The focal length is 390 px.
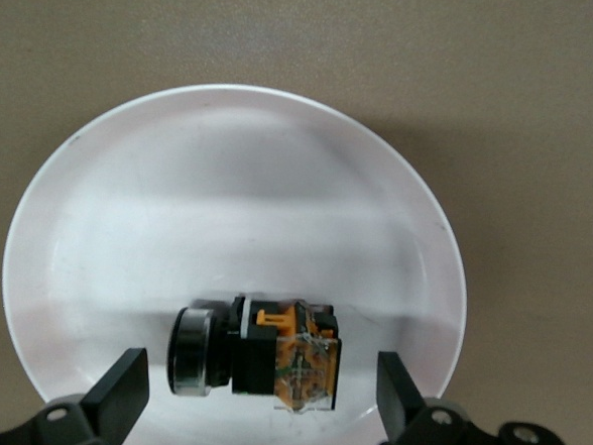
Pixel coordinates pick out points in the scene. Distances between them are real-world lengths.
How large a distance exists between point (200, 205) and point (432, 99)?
0.330ft

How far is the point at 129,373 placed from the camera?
0.438ft

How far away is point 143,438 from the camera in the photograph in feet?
0.614

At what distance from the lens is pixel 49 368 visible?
0.169 meters

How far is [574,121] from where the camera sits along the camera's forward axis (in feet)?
0.491

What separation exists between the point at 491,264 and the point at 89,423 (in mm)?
159

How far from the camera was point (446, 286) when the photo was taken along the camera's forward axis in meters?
0.155

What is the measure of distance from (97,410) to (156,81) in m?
0.115

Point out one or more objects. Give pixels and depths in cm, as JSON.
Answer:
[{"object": "pale pink plate", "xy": [230, 177], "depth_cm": 15.7}, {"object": "orange switch", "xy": [260, 358], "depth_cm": 14.9}]

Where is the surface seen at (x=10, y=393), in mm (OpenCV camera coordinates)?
(-143, 85, 192)

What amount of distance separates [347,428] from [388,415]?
6.4 cm

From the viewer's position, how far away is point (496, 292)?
17.1 centimetres

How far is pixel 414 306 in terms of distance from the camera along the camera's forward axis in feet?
0.553

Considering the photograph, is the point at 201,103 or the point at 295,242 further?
the point at 295,242

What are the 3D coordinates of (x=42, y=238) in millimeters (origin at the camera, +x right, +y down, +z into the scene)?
(-103, 7, 156)

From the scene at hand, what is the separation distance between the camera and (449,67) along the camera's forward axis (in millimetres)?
145

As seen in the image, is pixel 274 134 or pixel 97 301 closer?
pixel 274 134

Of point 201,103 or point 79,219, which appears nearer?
point 201,103
